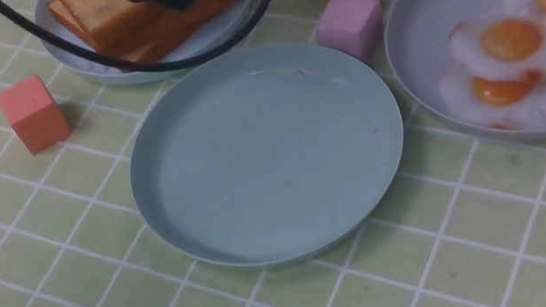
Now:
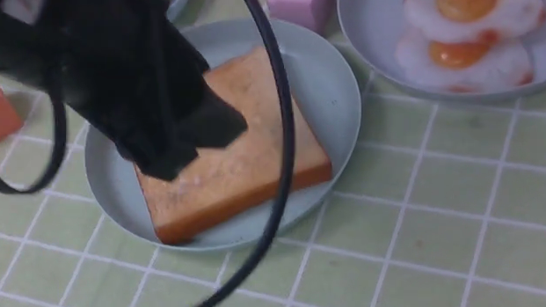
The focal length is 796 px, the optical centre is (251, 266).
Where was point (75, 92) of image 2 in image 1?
moved
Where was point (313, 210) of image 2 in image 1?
[349, 235]
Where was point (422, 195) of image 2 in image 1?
[457, 228]
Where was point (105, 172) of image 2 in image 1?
[150, 185]
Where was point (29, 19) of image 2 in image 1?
moved
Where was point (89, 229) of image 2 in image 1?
[129, 238]
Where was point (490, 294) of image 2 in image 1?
out of view
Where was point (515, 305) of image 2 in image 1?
out of view
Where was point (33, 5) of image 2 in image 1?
moved
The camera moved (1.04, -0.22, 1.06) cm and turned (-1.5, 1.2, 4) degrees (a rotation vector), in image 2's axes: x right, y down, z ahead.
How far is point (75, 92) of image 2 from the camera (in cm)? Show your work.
Match in image 1: it moved, so can't triangulate
Estimated depth ~ 35.2 cm
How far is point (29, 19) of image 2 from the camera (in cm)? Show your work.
Match in image 1: it moved, so can't triangulate
Estimated depth ~ 30.9 cm
